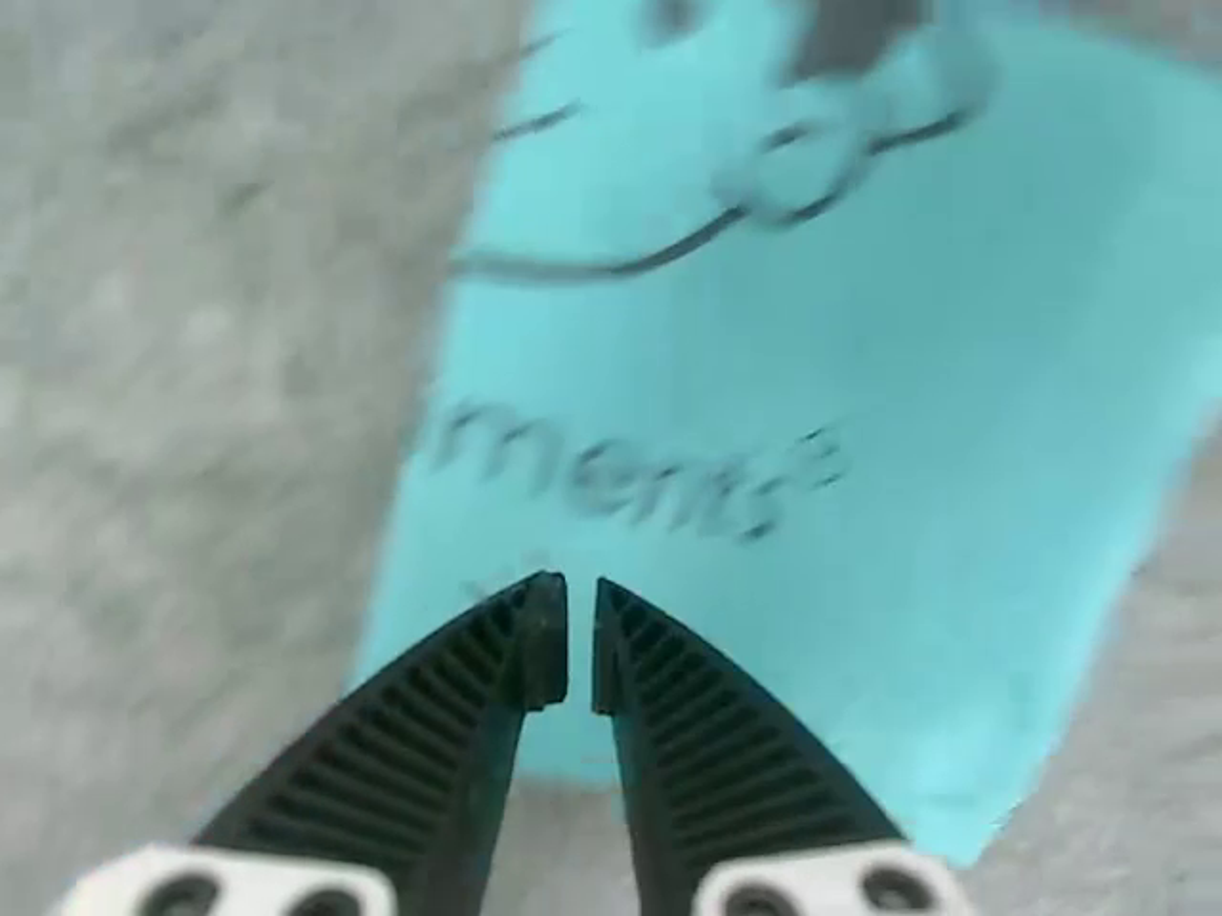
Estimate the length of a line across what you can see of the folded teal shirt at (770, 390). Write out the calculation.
True size: about 14.5 cm
Edges: (446, 311), (1171, 488)
Size in pixels = sqrt((1171 - 446)^2 + (488 - 311)^2) = 746 px
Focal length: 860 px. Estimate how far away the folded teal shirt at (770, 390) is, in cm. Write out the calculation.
Distance from the camera = focal length * true size / size in pixels = 860 * 14.5 / 746 = 16.7 cm
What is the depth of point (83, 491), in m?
0.18
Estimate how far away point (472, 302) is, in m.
0.15
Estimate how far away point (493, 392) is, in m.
0.15
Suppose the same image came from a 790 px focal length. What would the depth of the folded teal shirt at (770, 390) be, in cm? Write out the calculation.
Distance from the camera = focal length * true size / size in pixels = 790 * 14.5 / 746 = 15.4 cm
